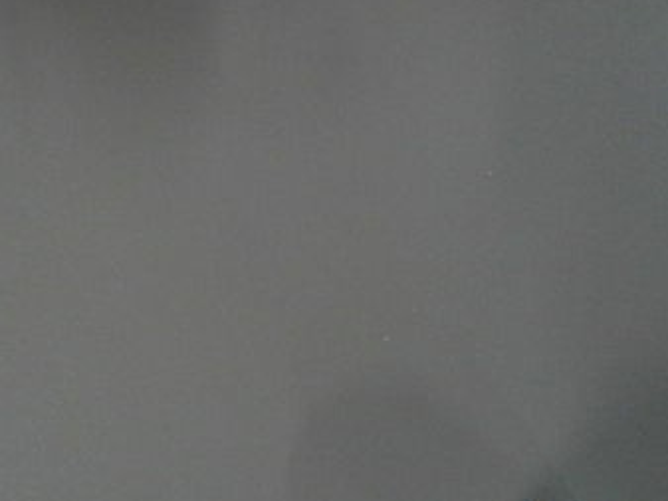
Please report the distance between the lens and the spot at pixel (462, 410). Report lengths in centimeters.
38.9 cm.
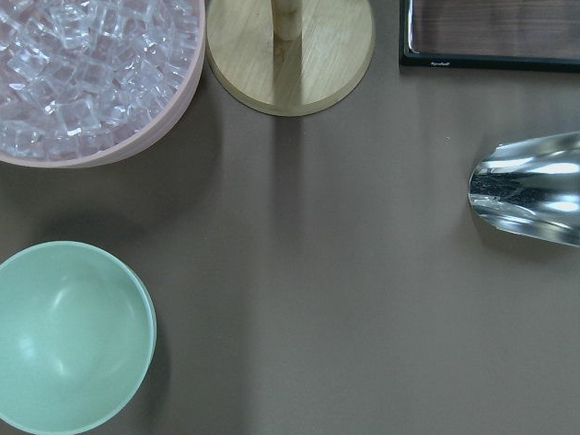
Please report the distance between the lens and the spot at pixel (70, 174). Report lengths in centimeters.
37.1 cm.
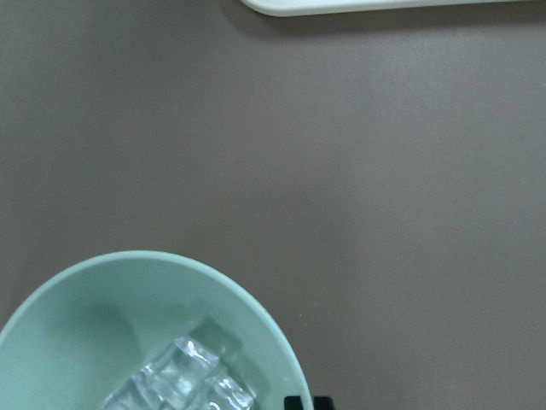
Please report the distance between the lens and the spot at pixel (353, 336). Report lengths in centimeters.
20.7 cm.
